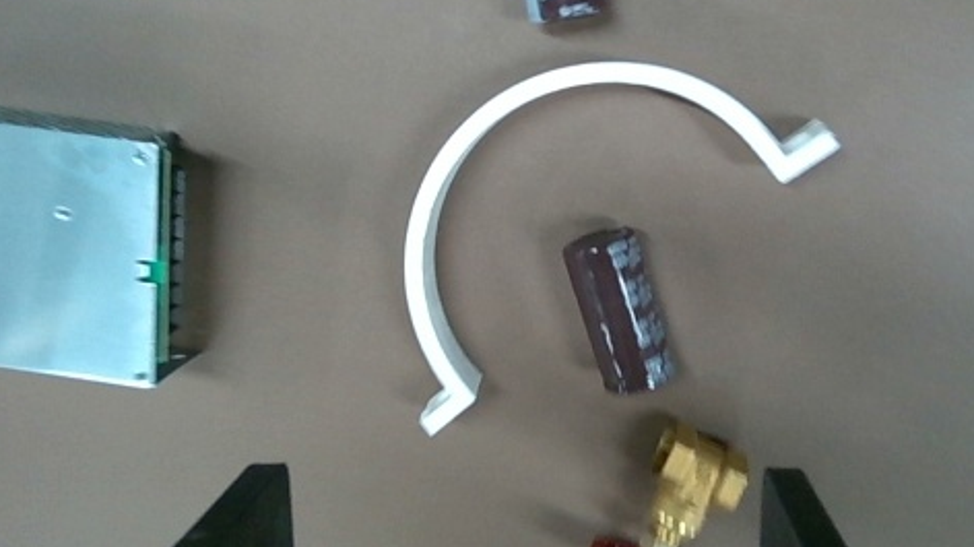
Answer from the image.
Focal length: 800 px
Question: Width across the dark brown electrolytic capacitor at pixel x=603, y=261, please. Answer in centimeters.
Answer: around 2.9 centimeters

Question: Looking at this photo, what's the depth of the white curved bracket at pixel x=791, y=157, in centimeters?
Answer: around 29.7 centimeters

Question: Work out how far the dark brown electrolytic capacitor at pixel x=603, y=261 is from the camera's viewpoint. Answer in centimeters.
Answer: around 30.7 centimeters

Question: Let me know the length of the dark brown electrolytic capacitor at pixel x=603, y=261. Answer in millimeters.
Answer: around 66 millimeters

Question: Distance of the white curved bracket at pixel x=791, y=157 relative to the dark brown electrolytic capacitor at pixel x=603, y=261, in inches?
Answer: around 3.2 inches

